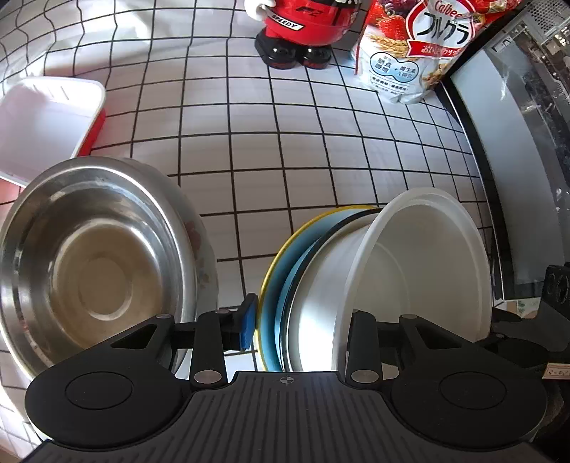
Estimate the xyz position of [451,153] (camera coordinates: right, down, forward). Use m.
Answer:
(0.237, -0.115, 0.314)

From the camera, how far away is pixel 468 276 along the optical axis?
0.452 feet

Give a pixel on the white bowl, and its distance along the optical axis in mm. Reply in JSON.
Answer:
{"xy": [421, 263], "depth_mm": 158}

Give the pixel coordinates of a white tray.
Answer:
(46, 120)

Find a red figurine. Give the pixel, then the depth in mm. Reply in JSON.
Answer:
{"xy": [302, 31], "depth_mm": 203}

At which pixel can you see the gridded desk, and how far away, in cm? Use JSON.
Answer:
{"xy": [249, 150], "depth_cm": 23.8}

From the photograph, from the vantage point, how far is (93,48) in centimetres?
18.0

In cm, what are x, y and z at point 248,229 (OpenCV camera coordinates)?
(-3.1, -0.4, 22.3)

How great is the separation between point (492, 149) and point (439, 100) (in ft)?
0.406

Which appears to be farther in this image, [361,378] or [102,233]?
[102,233]

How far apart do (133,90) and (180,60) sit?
0.212ft

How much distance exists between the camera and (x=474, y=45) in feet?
0.770

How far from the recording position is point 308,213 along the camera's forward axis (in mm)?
239

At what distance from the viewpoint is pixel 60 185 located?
137mm

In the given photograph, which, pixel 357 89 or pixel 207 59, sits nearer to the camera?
pixel 207 59

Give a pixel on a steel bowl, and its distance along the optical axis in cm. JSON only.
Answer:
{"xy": [93, 256], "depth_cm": 17.5}

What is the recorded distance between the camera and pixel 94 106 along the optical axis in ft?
0.626

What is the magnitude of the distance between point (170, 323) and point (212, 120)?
208 millimetres

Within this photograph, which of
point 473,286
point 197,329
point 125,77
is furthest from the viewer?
point 125,77

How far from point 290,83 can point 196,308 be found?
0.826 ft

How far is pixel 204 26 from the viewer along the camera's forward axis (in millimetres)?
227

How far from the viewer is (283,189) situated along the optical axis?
23.8 centimetres
